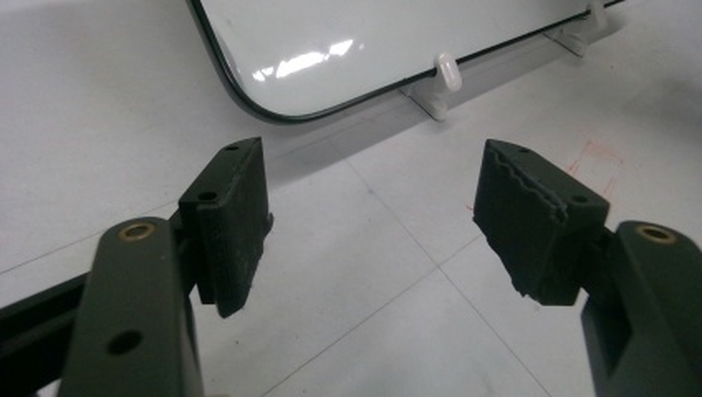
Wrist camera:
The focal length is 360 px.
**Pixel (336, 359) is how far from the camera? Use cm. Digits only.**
14

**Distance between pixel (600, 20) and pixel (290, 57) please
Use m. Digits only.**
0.26

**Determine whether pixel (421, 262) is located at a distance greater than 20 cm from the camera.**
no

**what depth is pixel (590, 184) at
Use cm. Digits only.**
21

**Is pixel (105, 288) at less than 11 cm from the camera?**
yes

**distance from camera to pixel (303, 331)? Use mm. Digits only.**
141

